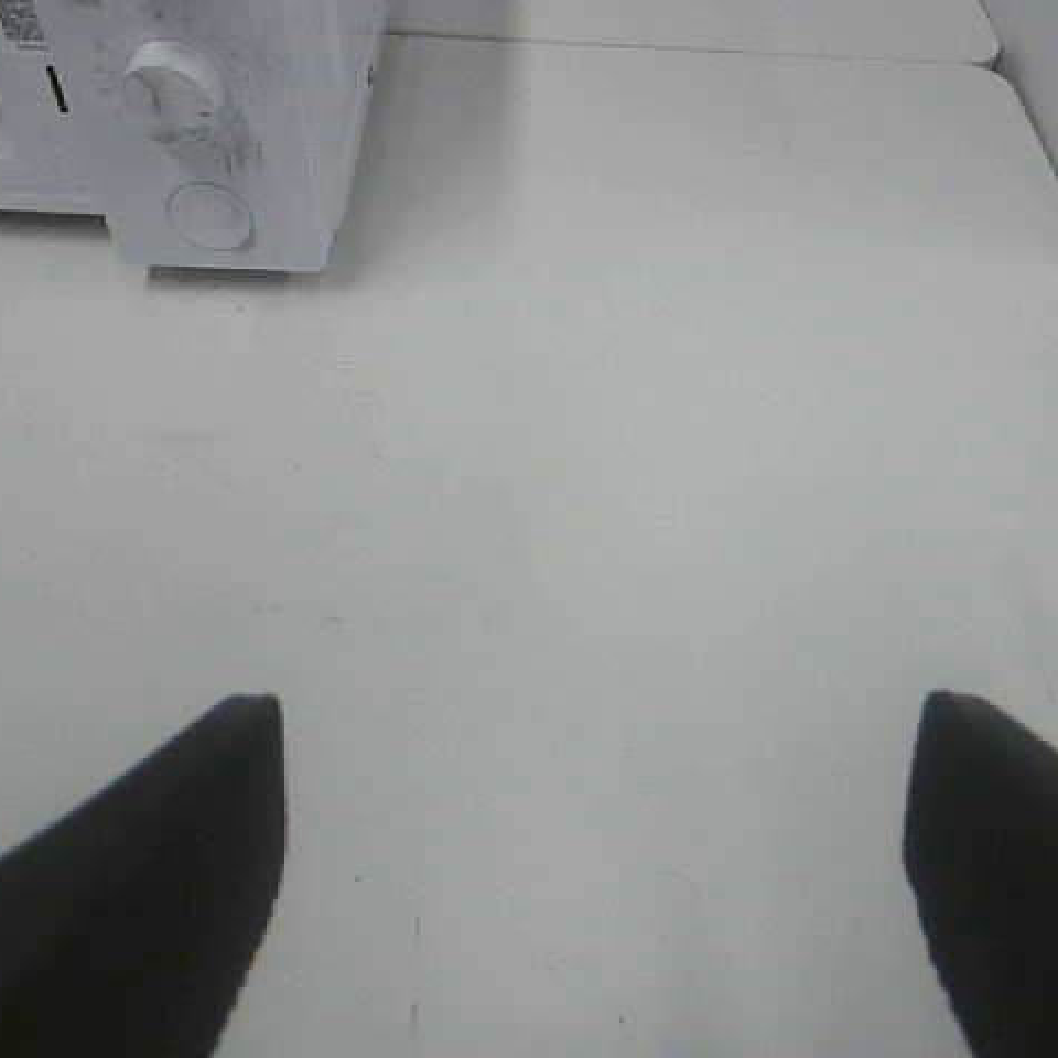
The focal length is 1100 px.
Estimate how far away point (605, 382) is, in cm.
49.3
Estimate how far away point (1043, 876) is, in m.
0.09
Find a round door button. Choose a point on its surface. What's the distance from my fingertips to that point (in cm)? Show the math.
Where the fingertips would meet: pixel (602, 772), depth ≈ 12.0 cm
Round door button: pixel (212, 219), depth ≈ 48.2 cm
Ahead = object depth − fingertip depth = 48.2 − 12.0 = 36.2 cm
Right of the fingertips ≈ -16.9 cm
Down from the fingertips ≈ -14.7 cm
Straight-line distance = √(ahead² + right² + down²) = √(36.2² + (-16.9)² + (-14.7)²) = 42.6 cm
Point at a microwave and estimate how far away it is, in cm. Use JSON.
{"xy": [197, 122], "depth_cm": 42.8}
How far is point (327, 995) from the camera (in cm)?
32.8
